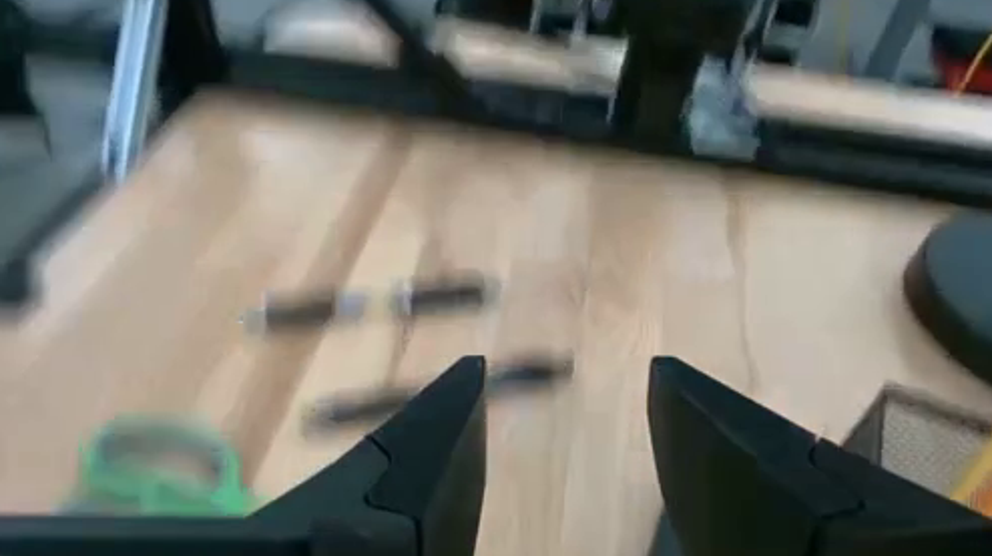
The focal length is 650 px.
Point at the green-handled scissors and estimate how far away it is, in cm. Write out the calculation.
Location: (131, 480)
Edge pixels: (81, 466), (239, 466)
Span in pixels = 239 - 81 = 158 px
Actual span: about 7.1 cm
Distance from the camera = focal length * actual span / span in pixels = 650 * 7.1 / 158 = 29.2 cm
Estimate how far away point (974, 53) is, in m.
1.833
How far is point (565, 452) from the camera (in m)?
0.315
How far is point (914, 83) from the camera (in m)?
2.186
